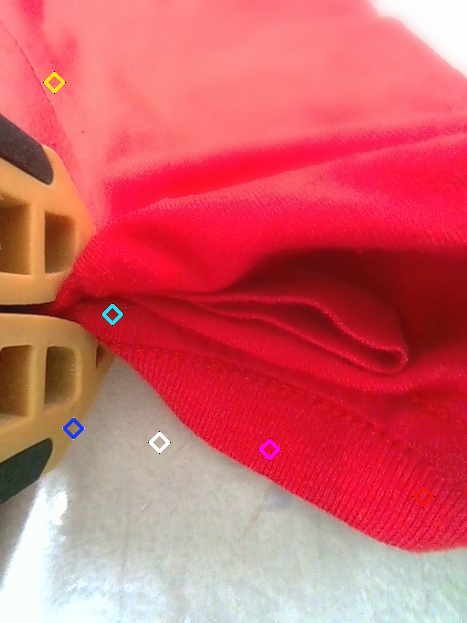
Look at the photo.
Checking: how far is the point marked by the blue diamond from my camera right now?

2.8 inches

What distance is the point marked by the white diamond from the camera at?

3.3 inches

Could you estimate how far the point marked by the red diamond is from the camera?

2.5 inches

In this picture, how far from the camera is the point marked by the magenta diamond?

2.9 inches

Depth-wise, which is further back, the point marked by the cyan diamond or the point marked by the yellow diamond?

the point marked by the yellow diamond

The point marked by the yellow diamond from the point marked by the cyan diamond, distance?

4.7 inches

